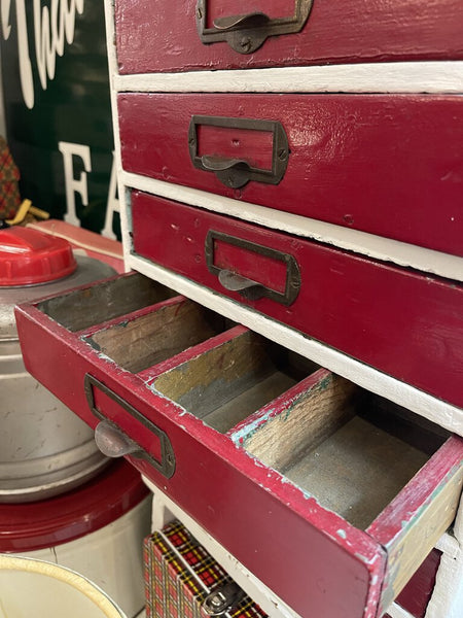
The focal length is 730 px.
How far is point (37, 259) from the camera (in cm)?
61.9
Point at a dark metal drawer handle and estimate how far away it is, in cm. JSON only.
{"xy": [119, 438], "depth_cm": 45.1}
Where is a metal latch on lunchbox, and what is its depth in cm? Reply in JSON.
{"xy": [222, 599], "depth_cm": 58.2}
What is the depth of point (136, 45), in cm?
51.1
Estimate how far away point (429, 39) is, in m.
0.35
